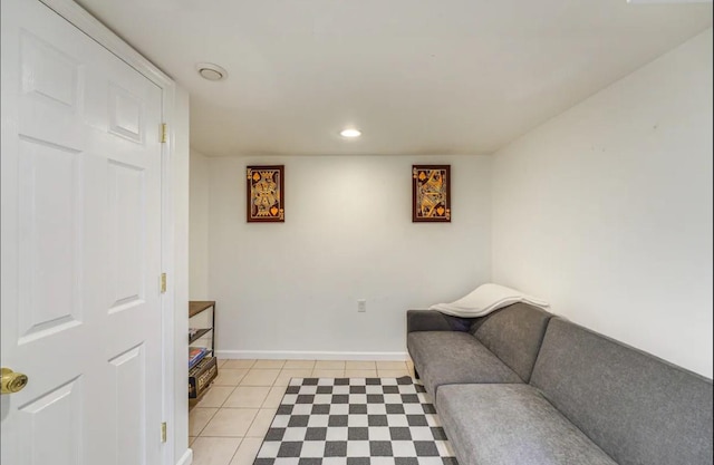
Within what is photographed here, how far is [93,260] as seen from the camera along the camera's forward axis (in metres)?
1.14

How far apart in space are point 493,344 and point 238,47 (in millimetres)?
2499

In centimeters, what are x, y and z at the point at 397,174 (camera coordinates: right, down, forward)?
(43, -62, 315)

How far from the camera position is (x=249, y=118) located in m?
2.11

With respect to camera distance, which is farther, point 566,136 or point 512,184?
point 512,184

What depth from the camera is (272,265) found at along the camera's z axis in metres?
3.18

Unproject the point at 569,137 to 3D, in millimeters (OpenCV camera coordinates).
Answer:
(1365, -609, 1898)

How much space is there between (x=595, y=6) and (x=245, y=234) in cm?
307

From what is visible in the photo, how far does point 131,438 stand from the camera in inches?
51.7

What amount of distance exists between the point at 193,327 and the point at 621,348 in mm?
3043

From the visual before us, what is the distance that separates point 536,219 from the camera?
232 cm

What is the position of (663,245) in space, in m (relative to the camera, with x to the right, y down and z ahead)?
(0.76, 0.03, 0.73)

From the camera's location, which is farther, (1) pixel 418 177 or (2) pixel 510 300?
(1) pixel 418 177

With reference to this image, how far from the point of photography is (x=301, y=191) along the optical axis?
3.16 m

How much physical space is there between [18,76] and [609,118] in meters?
2.42

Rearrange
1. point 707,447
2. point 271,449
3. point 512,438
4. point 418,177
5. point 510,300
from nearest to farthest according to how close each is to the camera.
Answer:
1. point 707,447
2. point 512,438
3. point 271,449
4. point 510,300
5. point 418,177

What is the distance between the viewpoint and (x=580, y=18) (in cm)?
111

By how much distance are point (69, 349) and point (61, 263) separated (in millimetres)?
304

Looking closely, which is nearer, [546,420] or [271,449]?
[546,420]

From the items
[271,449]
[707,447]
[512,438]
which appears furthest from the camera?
[271,449]

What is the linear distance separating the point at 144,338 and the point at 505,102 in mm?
2387

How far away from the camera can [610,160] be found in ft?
4.98

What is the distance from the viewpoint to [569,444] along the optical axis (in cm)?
126
